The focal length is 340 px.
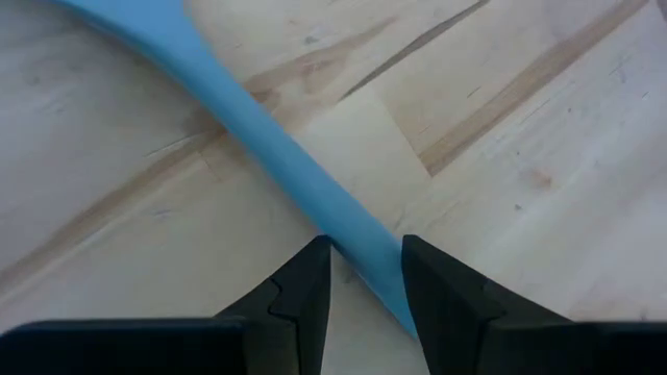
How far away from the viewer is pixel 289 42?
0.360 feet

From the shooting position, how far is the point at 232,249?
10.4cm

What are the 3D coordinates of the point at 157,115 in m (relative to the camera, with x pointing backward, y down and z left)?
(-0.096, -0.022, 0.051)

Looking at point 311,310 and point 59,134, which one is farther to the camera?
point 59,134

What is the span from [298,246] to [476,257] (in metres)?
0.068

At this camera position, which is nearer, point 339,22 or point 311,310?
point 311,310

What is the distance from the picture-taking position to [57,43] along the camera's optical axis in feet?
0.300

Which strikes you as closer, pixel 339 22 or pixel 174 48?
pixel 174 48

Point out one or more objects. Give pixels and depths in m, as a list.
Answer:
- slim blue plastic spatula (261,131): 0.098 m

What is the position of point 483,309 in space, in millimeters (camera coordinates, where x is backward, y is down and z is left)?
(-61, 22, -27)

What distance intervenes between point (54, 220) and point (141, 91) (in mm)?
43

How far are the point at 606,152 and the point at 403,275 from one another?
0.113m

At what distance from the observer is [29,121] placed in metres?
0.090

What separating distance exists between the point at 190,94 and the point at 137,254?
0.049 meters

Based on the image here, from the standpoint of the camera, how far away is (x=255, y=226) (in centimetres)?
10.5

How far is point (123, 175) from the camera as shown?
0.314ft

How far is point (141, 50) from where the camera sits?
9.3cm

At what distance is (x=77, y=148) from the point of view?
0.093 metres
